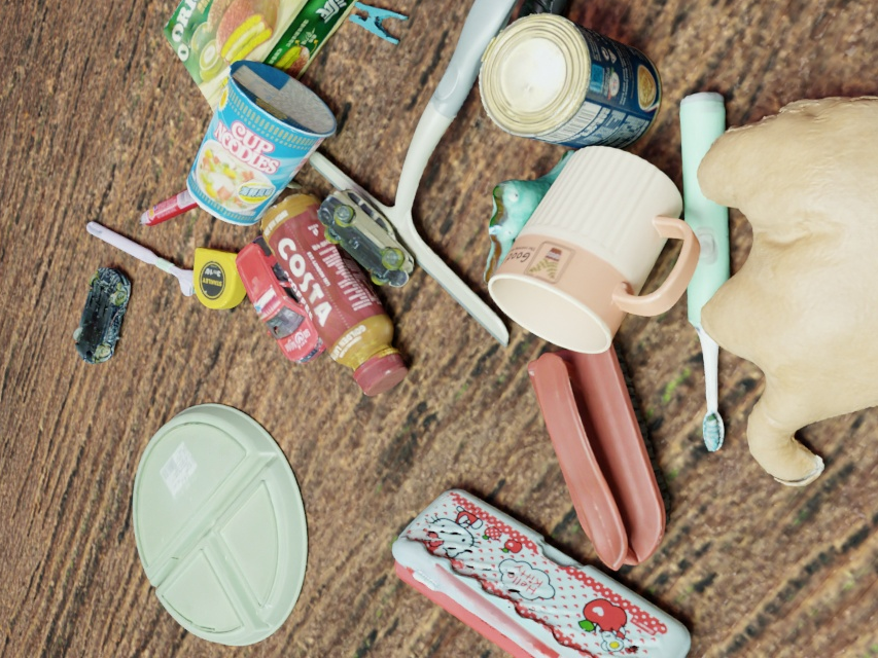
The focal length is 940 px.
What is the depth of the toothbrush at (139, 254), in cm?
95.9
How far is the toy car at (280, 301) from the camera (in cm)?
81.7
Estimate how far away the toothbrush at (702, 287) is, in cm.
59.3
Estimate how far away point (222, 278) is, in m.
0.860
